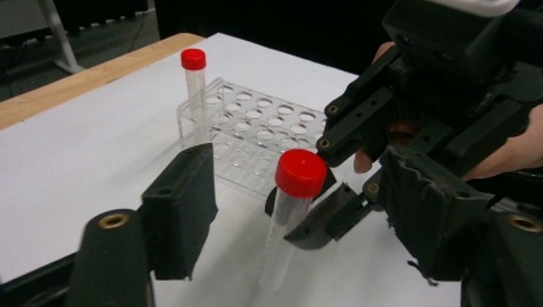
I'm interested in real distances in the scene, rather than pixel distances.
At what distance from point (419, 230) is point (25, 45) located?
2.387 meters

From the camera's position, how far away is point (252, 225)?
27.2cm

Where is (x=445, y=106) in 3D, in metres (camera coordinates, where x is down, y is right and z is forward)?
(-0.022, 0.082, 0.135)

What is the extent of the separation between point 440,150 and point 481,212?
0.073 m

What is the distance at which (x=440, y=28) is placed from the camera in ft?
0.391

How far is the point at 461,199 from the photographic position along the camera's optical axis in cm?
6.4

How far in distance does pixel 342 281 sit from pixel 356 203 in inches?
5.42

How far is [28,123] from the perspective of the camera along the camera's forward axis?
347 millimetres

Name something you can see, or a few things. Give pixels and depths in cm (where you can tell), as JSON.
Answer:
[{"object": "clear rack", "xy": [262, 131]}, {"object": "tube", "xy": [282, 234], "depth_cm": 14.2}]

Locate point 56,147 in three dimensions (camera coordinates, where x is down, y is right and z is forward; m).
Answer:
(-0.007, -0.243, 0.322)

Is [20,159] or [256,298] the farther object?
[20,159]

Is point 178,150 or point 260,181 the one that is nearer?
point 260,181

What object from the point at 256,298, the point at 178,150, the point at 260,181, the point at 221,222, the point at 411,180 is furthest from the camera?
the point at 178,150

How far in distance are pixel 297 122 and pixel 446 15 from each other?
0.175m

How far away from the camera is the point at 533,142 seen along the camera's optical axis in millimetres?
158

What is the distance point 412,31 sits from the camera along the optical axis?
0.129m

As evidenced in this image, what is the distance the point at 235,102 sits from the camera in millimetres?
299

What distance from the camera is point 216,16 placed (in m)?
1.370
